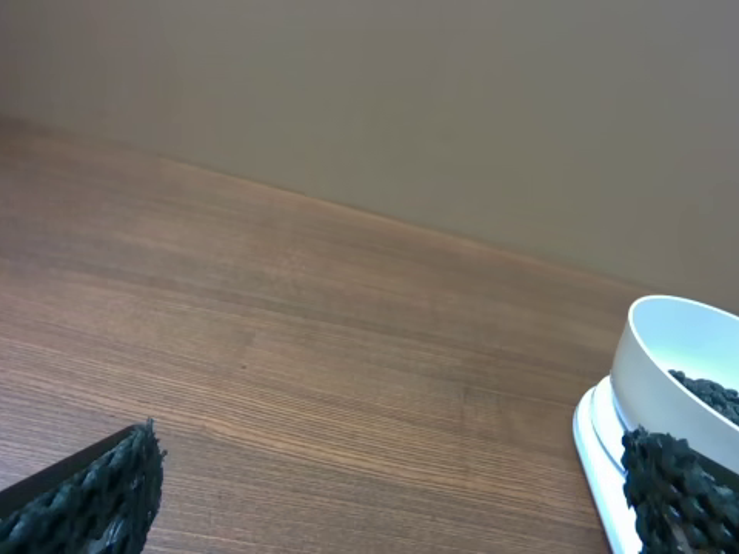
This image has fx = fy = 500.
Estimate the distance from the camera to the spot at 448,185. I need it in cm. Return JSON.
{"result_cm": 59.3}

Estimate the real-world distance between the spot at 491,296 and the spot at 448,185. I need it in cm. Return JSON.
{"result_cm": 15.5}

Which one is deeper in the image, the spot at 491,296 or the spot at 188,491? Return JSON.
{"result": "spot at 491,296"}

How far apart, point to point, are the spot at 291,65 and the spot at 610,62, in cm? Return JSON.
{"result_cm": 34.0}

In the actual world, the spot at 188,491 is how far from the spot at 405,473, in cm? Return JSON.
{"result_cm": 12.0}

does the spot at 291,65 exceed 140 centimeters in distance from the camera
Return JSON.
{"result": false}

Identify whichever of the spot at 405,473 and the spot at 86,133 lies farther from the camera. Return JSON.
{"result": "spot at 86,133"}

